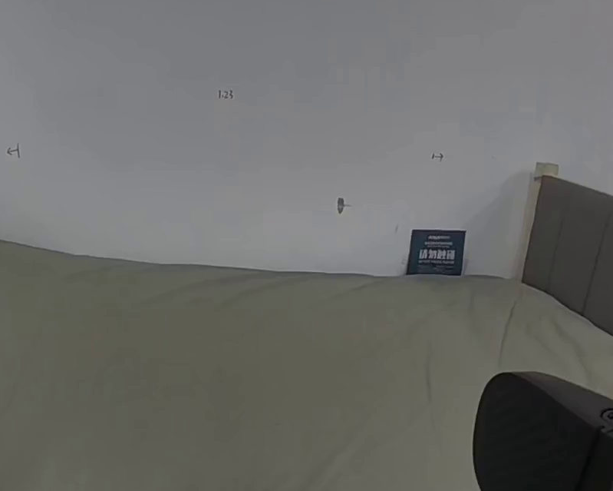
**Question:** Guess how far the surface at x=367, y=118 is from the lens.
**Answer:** 114.2 centimeters, roughly.

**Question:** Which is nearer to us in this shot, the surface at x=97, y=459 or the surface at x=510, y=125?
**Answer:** The nearer one is the surface at x=97, y=459.

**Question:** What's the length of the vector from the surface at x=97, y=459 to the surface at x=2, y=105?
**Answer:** Estimated: 106.8 centimeters.

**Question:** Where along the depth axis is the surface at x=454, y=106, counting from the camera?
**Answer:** I'd estimate 115.6 centimeters.

